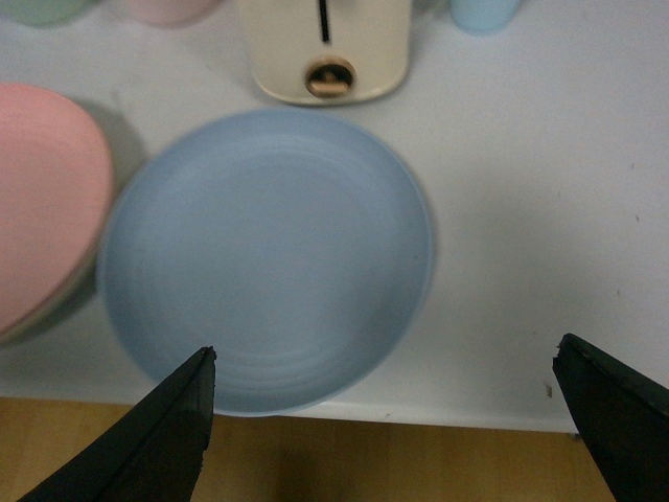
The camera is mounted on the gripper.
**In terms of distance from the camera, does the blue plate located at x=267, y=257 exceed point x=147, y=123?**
No.

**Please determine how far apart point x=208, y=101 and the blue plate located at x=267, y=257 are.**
0.169 m.

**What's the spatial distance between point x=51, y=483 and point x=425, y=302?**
0.254 m.

